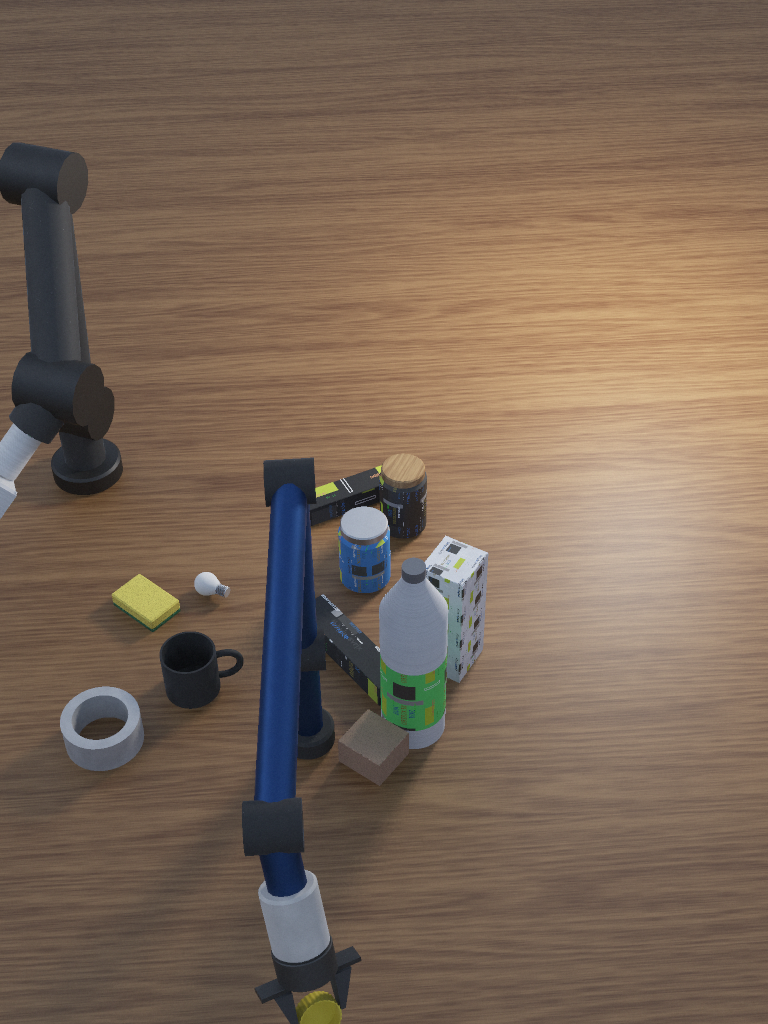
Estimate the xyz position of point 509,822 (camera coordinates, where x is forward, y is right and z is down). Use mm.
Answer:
(1854, 163, 403)

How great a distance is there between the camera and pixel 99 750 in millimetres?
1889

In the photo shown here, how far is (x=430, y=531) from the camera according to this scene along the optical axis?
224.7cm

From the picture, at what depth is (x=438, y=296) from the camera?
8.890 feet

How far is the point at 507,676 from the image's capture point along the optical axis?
2032 millimetres

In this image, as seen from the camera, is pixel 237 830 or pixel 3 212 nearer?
pixel 237 830

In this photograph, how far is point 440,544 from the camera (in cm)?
194.2

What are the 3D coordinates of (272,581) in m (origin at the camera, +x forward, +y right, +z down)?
(1.588, -0.124, 0.077)

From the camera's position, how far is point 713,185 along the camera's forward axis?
2.99m

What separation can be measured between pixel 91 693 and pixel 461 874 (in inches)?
22.15

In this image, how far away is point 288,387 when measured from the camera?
98.99 inches

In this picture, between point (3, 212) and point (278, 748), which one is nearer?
point (278, 748)

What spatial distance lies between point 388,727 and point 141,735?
33.8cm

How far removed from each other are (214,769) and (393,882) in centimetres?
29.7

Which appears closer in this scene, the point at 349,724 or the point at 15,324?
the point at 349,724

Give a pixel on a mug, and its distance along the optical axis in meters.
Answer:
[194, 669], 2.042 meters

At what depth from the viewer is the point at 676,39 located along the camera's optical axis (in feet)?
11.43

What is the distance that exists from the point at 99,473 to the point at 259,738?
931mm
